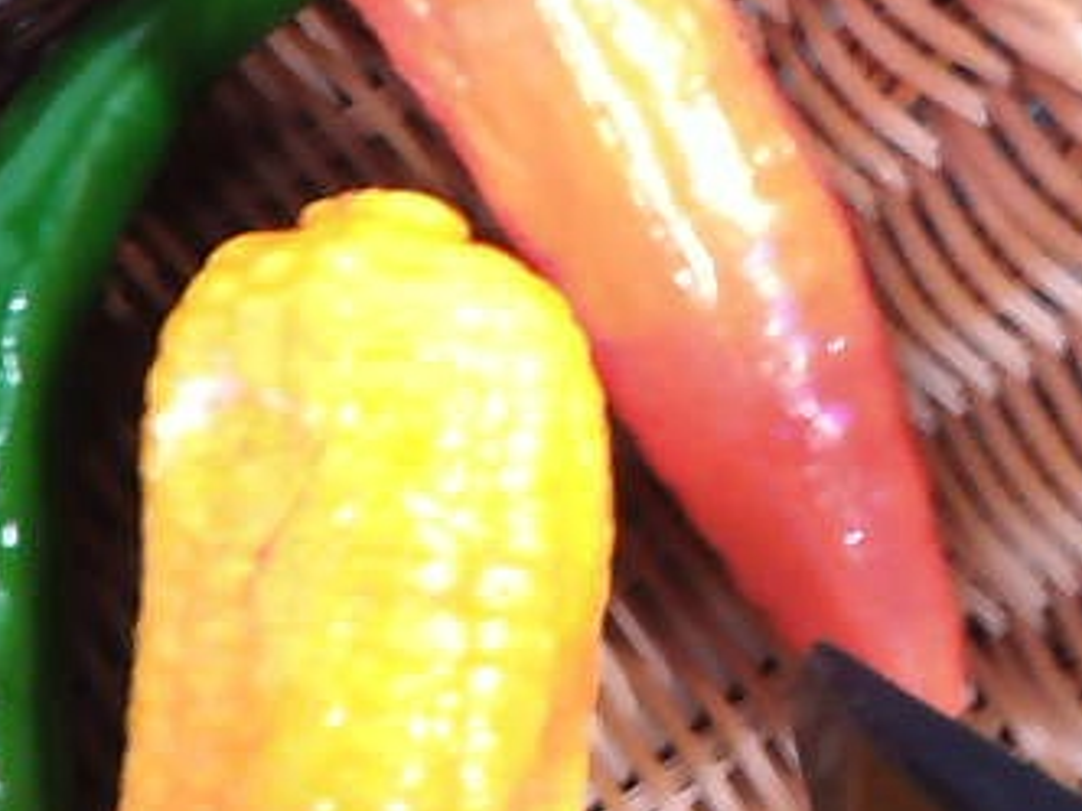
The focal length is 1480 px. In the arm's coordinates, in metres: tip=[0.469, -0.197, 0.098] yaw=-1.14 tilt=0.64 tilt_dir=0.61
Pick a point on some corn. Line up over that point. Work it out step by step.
Corn: at (376, 480)
Where the gripper would land: (401, 696)
Offset right in the picture ≈ -0.001 m
Offset up in the picture ≈ 0.018 m
Picture right, in the arm's axes = (cos(yaw), sin(yaw)) = (cos(-1.14), sin(-1.14)) = (0.418, -0.909)
Picture up, in the arm's axes = (-sin(yaw), cos(yaw)) = (0.909, 0.418)
Move = offset right * picture right + offset up * picture up = -0.001 * (0.418, -0.909) + 0.018 * (0.909, 0.418) = (0.016, 0.008) m
Goal = tip + move = (0.469, -0.197) + (0.016, 0.008) = (0.485, -0.189) m
Distance to move = sqrt(0.016^2 + 0.008^2) = 0.018 m
Lined up before the move (within 0.02 m)? 0.018 < 0.02, so yes
